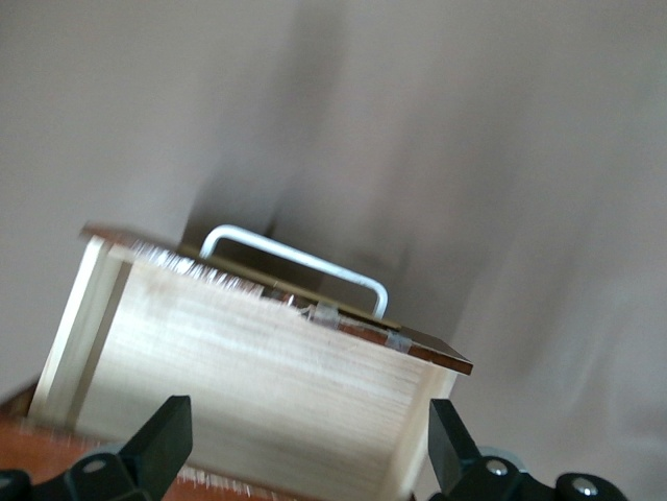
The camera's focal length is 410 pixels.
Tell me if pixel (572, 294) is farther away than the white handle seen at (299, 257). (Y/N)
Y
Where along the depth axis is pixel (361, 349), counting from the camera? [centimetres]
It's about 39cm away.
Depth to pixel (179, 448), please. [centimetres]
14cm.
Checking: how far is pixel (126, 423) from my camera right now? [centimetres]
It's 37cm away.
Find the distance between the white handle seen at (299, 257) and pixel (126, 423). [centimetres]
Somewhere around 22cm.
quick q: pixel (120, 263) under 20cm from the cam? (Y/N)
N
